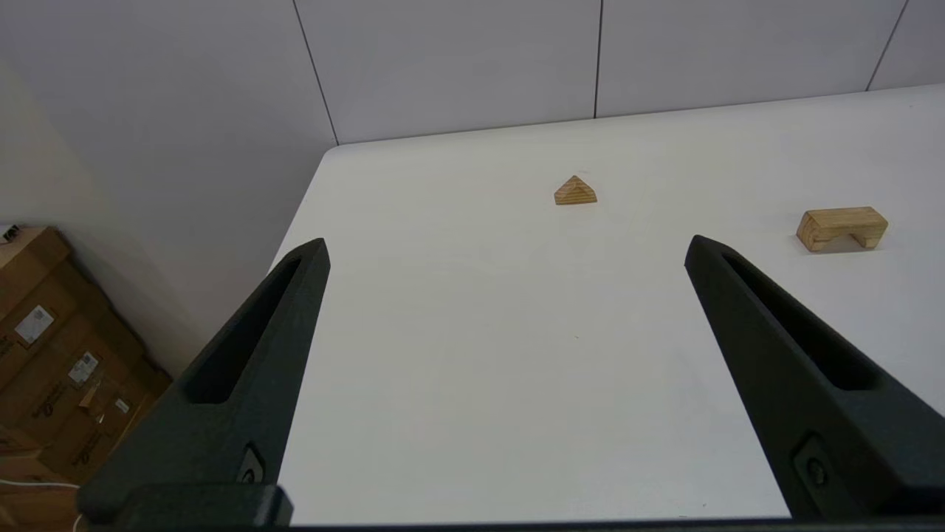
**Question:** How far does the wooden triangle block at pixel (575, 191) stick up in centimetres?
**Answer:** 1.6 cm.

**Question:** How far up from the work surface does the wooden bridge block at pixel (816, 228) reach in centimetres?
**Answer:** 3.7 cm.

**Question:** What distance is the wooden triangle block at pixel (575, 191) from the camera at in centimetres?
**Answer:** 55.2 cm.

